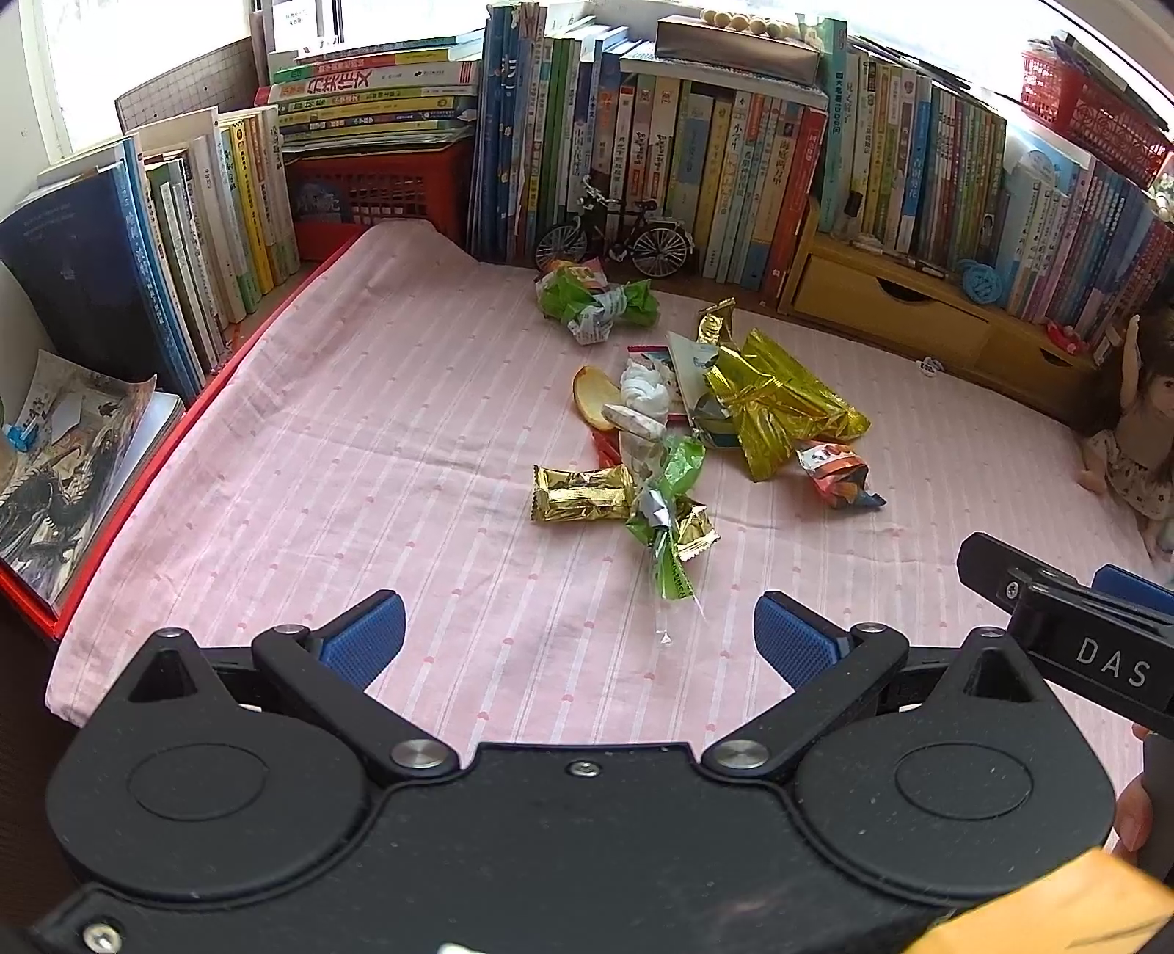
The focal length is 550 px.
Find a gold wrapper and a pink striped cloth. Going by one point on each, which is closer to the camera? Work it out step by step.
Gold wrapper: at (584, 492), depth ≈ 36.4 cm
Pink striped cloth: at (353, 439), depth ≈ 41.0 cm
Depths: 36.4 < 41.0
Closer to the camera: gold wrapper
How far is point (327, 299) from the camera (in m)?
0.468
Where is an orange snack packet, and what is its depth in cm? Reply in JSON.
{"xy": [837, 472], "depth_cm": 37.5}
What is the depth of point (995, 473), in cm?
43.9
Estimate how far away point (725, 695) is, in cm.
30.8
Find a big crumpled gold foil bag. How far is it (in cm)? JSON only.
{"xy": [778, 403], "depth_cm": 40.1}
